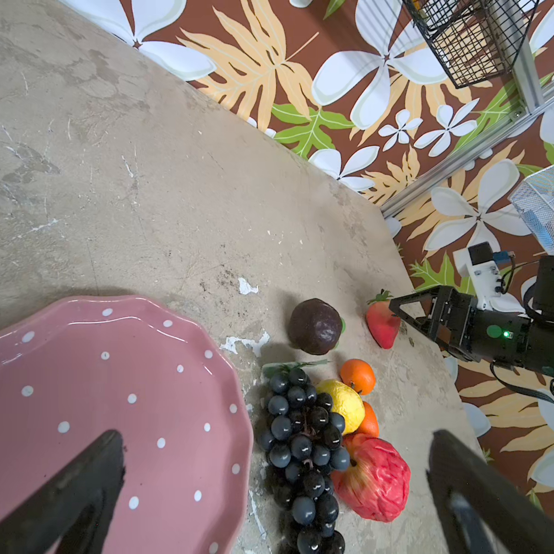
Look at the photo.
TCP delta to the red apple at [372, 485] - 0.087 meters to the right, 0.198 meters down and 0.107 meters forward
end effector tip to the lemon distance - 0.248 meters
